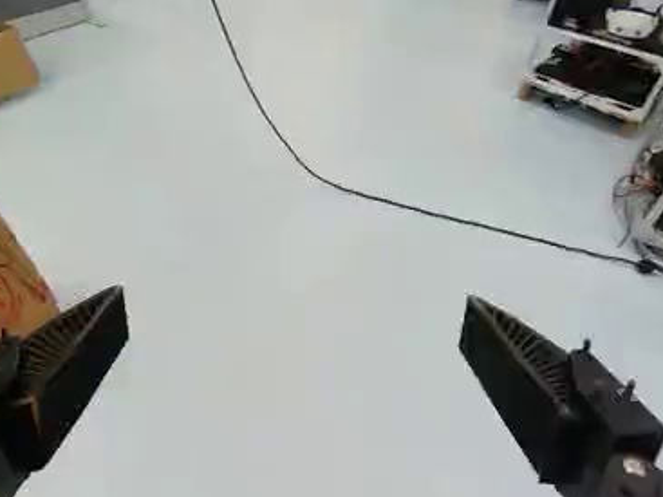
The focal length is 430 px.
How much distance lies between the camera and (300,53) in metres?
2.532

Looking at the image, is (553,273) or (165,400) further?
(553,273)

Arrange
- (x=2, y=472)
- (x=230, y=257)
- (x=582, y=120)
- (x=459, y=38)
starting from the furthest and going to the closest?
(x=459, y=38) → (x=582, y=120) → (x=230, y=257) → (x=2, y=472)

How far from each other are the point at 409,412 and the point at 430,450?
0.087 m

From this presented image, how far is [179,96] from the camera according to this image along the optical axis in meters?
2.080

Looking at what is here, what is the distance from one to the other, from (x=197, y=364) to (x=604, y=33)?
202.3cm

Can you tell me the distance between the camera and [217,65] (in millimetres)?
2363

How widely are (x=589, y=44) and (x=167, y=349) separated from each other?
220.1cm

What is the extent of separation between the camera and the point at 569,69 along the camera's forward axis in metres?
1.976

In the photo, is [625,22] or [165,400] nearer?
[165,400]

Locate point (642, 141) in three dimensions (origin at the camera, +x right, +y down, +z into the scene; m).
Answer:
(1.321, -0.464, 1.918)

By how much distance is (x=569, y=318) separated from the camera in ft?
4.134

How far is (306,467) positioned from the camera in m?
0.954

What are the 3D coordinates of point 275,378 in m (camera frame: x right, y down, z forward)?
(-0.144, 0.314, 1.084)

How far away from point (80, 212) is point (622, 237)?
6.041ft

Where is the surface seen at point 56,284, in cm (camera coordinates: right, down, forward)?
(-82.4, 10.8, 123.3)

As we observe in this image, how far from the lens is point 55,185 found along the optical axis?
154.2cm

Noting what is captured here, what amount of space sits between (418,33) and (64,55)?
226.6 centimetres

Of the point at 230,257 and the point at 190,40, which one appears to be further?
the point at 190,40

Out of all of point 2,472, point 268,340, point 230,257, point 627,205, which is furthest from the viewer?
point 627,205

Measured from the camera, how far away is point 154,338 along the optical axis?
114.0 centimetres

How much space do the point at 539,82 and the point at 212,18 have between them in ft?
7.220

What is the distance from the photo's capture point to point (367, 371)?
111.5cm
